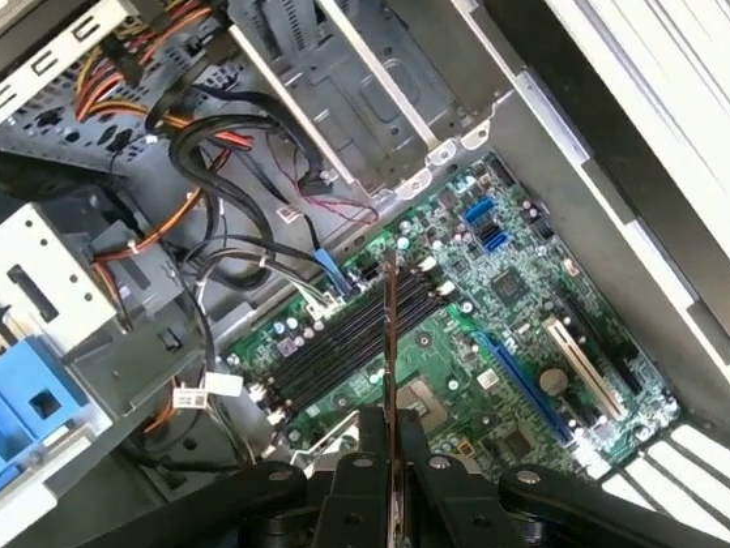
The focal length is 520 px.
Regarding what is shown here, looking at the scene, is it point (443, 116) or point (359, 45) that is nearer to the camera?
point (359, 45)

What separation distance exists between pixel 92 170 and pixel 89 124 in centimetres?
4.0

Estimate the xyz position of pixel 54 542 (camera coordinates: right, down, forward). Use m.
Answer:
(-0.177, 0.152, 0.288)

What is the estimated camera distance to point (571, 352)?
0.362 m

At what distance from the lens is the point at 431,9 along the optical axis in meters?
0.280

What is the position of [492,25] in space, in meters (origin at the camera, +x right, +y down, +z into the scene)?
(0.051, -0.100, 0.206)

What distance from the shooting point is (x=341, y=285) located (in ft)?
1.133

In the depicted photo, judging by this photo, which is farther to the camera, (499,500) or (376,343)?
(376,343)

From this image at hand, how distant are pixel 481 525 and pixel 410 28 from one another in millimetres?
327

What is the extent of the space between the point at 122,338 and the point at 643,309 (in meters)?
0.316

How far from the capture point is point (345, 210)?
1.220ft

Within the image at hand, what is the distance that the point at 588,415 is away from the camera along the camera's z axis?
375 mm

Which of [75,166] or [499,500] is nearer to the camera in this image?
[499,500]

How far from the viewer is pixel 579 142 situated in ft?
0.695

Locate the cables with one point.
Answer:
(95, 90)

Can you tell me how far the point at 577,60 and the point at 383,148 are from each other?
0.609 ft

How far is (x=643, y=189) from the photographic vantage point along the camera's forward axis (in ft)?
0.686

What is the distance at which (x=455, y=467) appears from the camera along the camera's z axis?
0.118m
